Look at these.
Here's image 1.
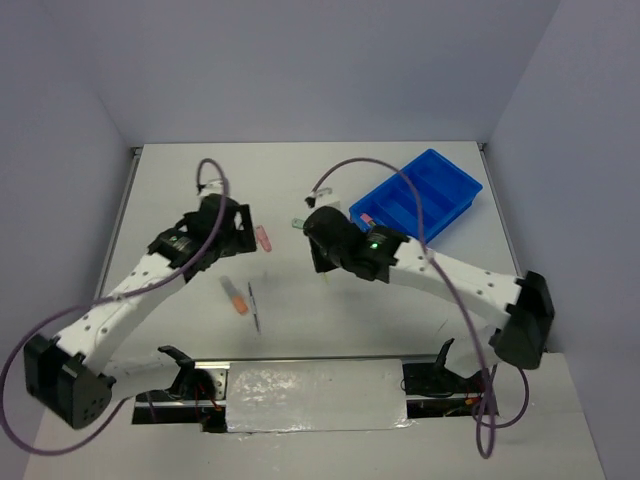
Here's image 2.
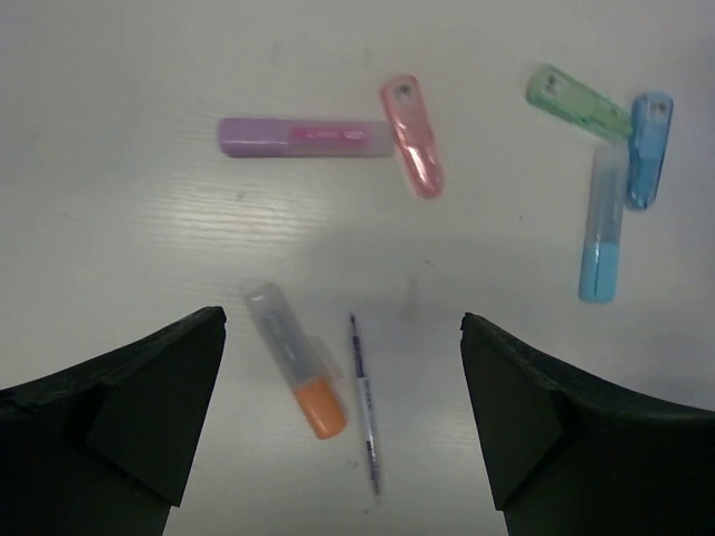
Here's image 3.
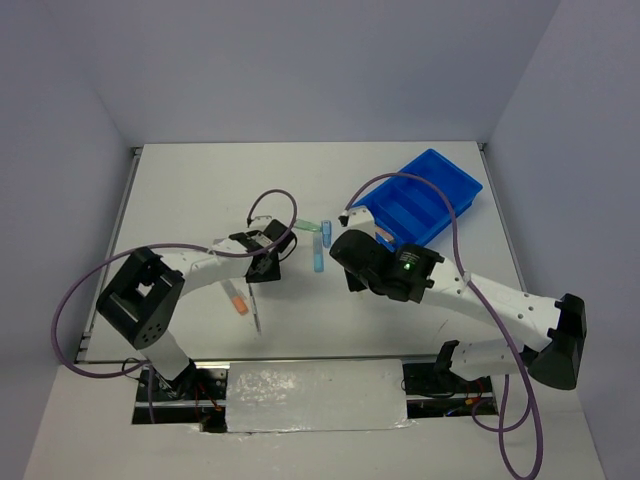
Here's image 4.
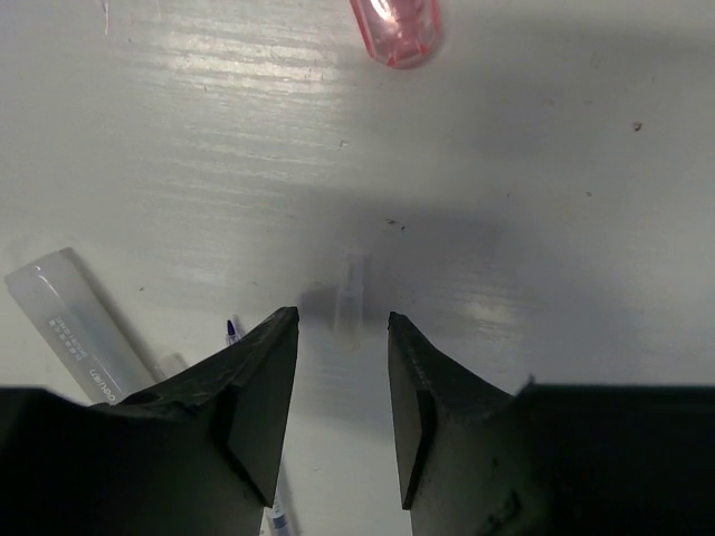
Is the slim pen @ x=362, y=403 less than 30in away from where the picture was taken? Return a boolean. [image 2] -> true
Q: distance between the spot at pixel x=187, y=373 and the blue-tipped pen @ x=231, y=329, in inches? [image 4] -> 2.9in
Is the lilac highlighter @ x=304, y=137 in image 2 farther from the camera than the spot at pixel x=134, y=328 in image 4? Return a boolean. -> true
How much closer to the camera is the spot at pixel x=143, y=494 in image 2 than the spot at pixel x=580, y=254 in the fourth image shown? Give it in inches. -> 1.9in
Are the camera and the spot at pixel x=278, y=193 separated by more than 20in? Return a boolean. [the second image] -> false
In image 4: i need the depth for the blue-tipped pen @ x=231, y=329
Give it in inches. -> 6.4in
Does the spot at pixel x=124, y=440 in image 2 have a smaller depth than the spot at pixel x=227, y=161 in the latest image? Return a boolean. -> true
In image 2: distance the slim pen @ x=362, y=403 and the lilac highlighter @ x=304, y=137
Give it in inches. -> 7.6in
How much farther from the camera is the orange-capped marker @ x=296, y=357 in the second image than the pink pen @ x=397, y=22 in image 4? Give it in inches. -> 7.5in
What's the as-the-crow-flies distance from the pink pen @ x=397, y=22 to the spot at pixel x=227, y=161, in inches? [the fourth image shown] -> 2.6in
